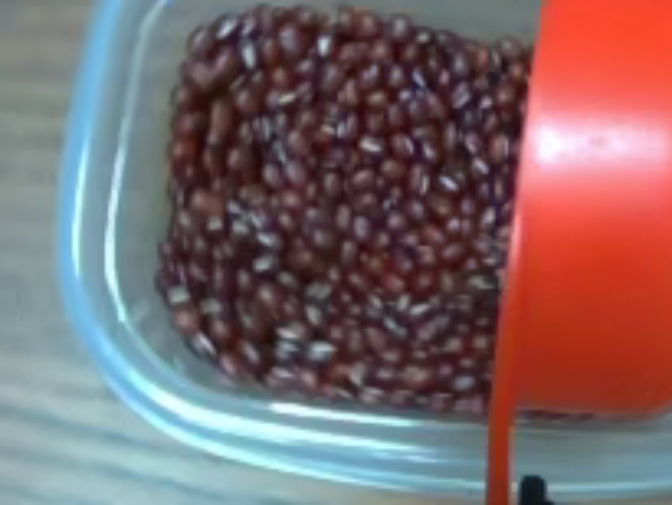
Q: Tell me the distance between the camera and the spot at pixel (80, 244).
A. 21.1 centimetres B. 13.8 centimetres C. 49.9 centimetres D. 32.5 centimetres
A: A
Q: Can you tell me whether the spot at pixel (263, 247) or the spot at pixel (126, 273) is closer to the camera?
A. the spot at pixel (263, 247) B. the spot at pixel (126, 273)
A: B
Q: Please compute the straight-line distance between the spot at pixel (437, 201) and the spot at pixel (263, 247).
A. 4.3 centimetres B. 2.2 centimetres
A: A
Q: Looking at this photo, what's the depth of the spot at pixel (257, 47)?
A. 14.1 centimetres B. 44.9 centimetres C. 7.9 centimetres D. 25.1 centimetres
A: D
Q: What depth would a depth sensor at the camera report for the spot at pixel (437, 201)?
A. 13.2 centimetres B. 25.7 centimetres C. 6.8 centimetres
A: B
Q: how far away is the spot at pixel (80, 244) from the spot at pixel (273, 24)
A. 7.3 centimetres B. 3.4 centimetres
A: A
